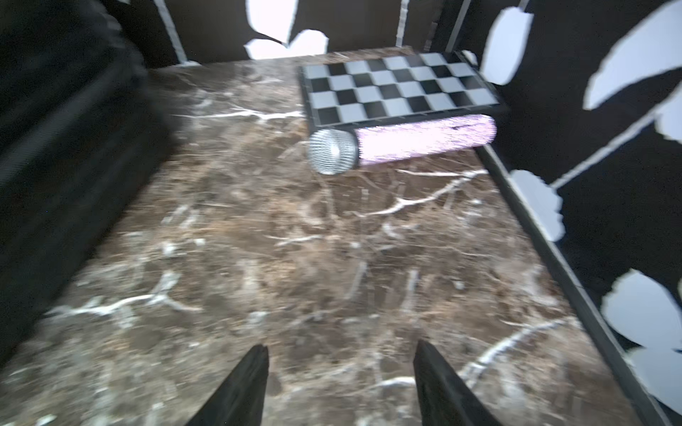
Question: In this image, which is closer: the spot at pixel x=84, y=56 or the checkered board near x=398, y=86?
Answer: The spot at pixel x=84, y=56.

Question: From the camera, how far is the spot at pixel x=234, y=339? Round it. Write numbers in words.
Answer: Eight inches.

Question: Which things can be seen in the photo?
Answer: A checkered object, a pink sparkly cylinder with a silvery end, a marble-patterned surface, dark material with white leaf-like shapes, and two gripper fingers.

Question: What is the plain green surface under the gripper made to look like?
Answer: The surface isn't plain green; it's brown with pale veins, like marble.

Question: what is distance of the spot at pixel x=157, y=265 to the camera
Round it. Write numbers in words.
Answer: Nine inches.

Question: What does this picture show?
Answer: A gripper's two dark fingers point over a brown marble-patterned surface, where a pink sparkly cylinder with a silvery end lies beside a black-and-white checkered object, with dark, white-patterned material around the edges.

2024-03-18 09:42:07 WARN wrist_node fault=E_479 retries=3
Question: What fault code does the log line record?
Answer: E_479

